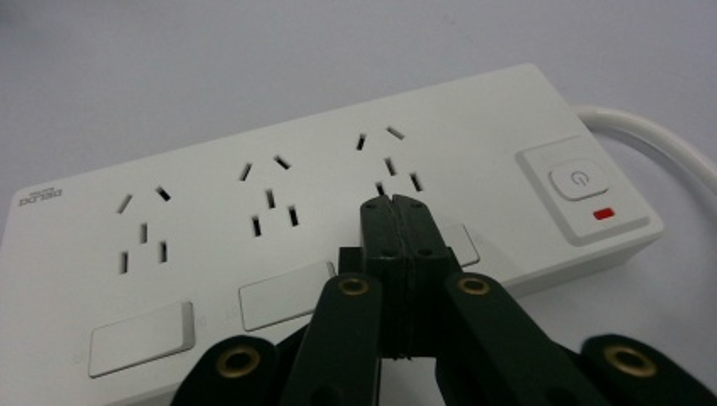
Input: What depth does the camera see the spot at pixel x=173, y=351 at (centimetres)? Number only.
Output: 10.2
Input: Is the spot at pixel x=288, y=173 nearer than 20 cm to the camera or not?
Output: Yes
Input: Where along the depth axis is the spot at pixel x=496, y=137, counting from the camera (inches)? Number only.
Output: 5.3
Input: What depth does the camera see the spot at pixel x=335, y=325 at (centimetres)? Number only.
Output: 6.0
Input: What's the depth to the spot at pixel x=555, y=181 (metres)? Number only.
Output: 0.122
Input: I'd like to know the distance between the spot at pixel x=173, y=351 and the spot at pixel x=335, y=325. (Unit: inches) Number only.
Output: 2.6
